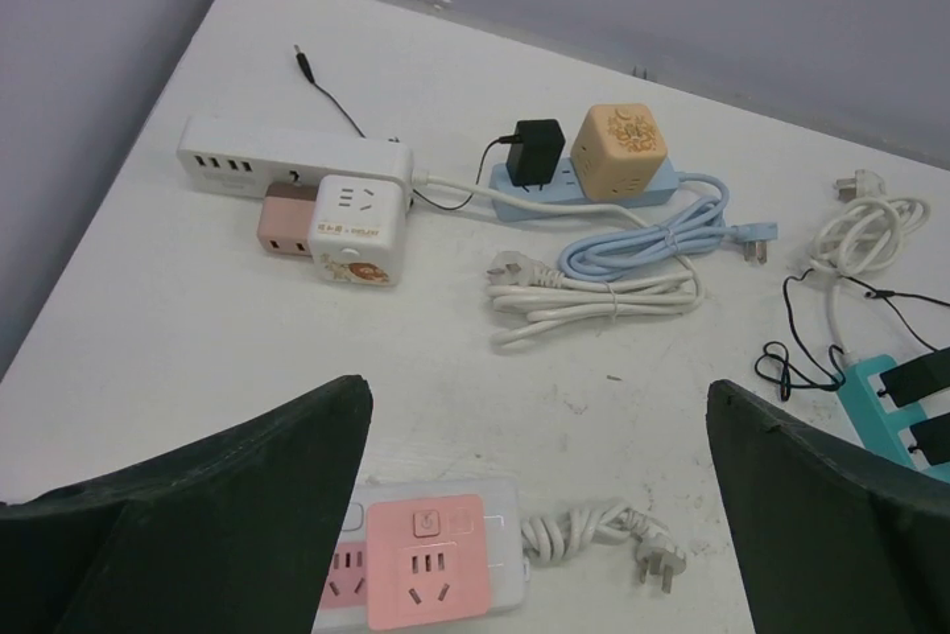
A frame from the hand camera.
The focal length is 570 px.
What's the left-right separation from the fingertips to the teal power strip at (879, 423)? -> Right: 271 millimeters
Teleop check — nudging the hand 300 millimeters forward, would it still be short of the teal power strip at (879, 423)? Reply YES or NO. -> NO
